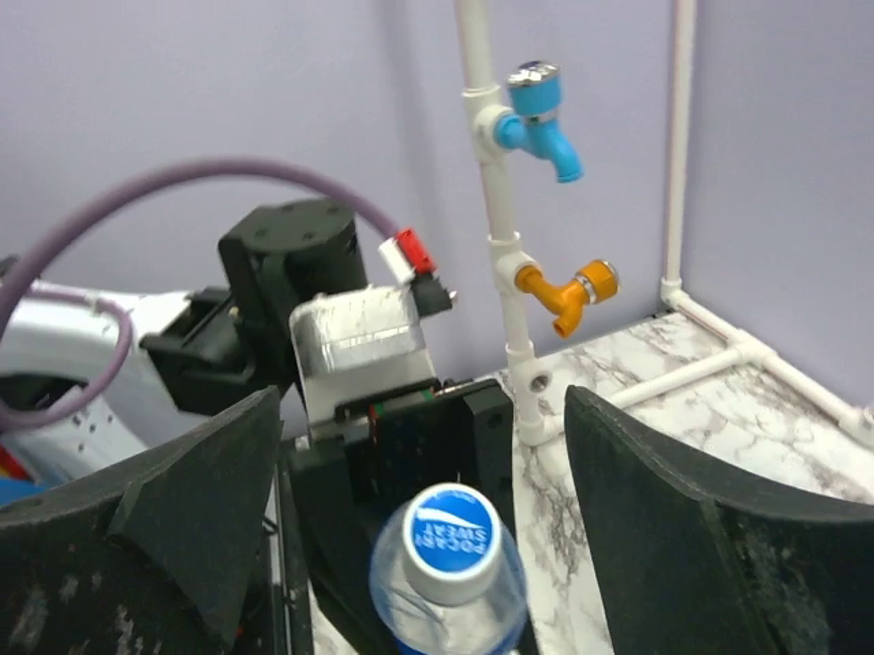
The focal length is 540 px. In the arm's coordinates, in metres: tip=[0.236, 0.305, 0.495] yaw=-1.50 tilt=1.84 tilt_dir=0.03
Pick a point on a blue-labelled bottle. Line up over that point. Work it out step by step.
Blue-labelled bottle: pixel (447, 576)
Going straight down, the gripper lands at: (442, 488)
Offset right in the picture: about 0.000 m
Offset up in the picture: about -0.025 m
Picture right, in the arm's axes = (cos(yaw), sin(yaw)) = (cos(-1.50), sin(-1.50)) = (0.071, -0.997)
Picture up, in the arm's axes = (-sin(yaw), cos(yaw)) = (0.997, 0.071)
Move = offset right * picture right + offset up * picture up = 0.000 * (0.071, -0.997) + (-0.025) * (0.997, 0.071) = (-0.025, -0.002) m
Goal = tip + move = (0.236, 0.305) + (-0.025, -0.002) = (0.211, 0.303) m
Length of the move = sqrt((-0.025)^2 + (-0.002)^2) = 0.025 m
Lined up before moving (within 0.02 m)? 0.025 >= 0.02, so no
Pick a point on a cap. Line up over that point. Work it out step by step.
Cap: pixel (454, 526)
Going straight down, the gripper lands at: (442, 488)
Offset right in the picture: about 0.003 m
Offset up in the picture: about -0.011 m
Picture right, in the arm's axes = (cos(yaw), sin(yaw)) = (cos(-1.50), sin(-1.50)) = (0.071, -0.997)
Picture up, in the arm's axes = (-sin(yaw), cos(yaw)) = (0.997, 0.071)
Move = offset right * picture right + offset up * picture up = 0.003 * (0.071, -0.997) + (-0.011) * (0.997, 0.071) = (-0.011, -0.004) m
Goal = tip + move = (0.236, 0.305) + (-0.011, -0.004) = (0.225, 0.301) m
Length of the move = sqrt((-0.011)^2 + (-0.004)^2) = 0.012 m
Lined up before moving (within 0.02 m)? 0.012 < 0.02, so yes
